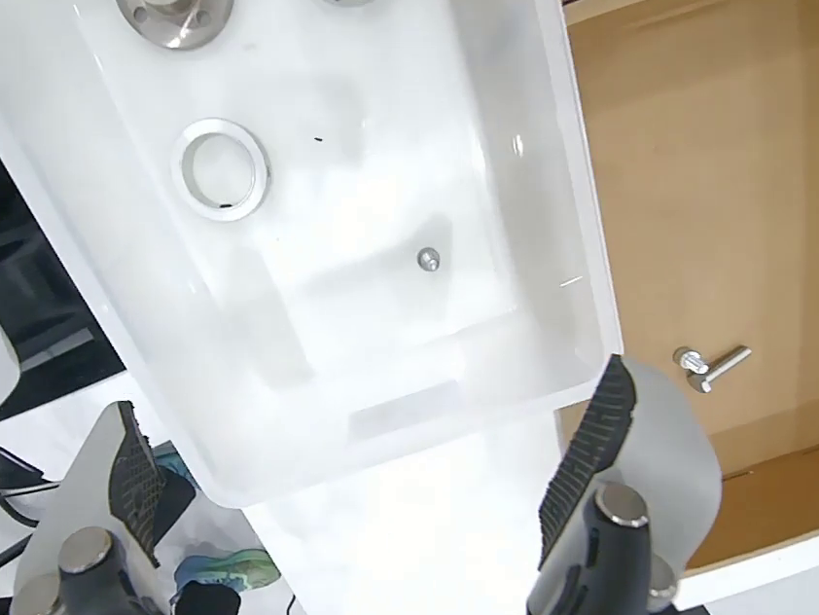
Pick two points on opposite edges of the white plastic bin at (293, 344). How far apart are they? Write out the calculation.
Actual span ≈ 19.9 cm
Opposite edges: (27, 200), (575, 84)
Apparent span = √((575 − 27)² + (200 − 84)²) = 560 px
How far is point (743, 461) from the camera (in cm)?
33.0
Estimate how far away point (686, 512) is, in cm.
8.4
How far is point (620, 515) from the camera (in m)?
0.078
